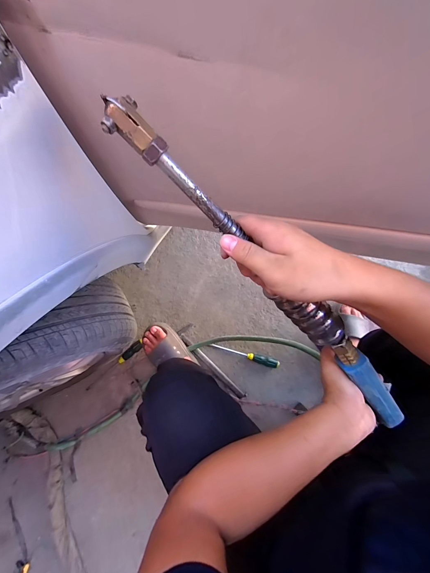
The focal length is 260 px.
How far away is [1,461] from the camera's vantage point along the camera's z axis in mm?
796

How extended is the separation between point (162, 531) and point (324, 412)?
9.21 inches

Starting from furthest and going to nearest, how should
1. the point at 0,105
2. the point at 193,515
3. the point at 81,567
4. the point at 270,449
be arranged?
the point at 81,567 > the point at 270,449 > the point at 193,515 > the point at 0,105

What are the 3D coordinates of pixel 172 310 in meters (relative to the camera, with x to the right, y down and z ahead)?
(-0.157, 0.082, 0.920)

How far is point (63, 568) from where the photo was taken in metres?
0.756

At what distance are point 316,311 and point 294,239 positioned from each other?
10.7 cm

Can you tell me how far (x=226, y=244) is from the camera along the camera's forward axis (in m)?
0.250

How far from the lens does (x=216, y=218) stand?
0.250 m

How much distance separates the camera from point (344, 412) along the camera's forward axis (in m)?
0.356

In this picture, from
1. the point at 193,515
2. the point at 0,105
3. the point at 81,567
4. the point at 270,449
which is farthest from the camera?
the point at 81,567

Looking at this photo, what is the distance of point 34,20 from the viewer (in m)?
0.177

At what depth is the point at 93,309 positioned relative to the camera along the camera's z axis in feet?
1.629

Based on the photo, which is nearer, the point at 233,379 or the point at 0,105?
the point at 0,105

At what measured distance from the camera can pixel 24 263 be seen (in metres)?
0.302

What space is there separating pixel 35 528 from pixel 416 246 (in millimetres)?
1239

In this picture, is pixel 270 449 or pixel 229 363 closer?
pixel 270 449

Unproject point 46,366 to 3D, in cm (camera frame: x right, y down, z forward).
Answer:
(-28.8, 13.4, 42.9)

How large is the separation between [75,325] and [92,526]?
74.7cm

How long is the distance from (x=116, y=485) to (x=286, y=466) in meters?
0.749

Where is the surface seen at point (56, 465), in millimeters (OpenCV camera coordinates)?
(-494, 552, 805)

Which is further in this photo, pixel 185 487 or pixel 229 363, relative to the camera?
pixel 229 363

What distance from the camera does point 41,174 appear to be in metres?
0.255

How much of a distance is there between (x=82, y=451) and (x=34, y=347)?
61.7 centimetres
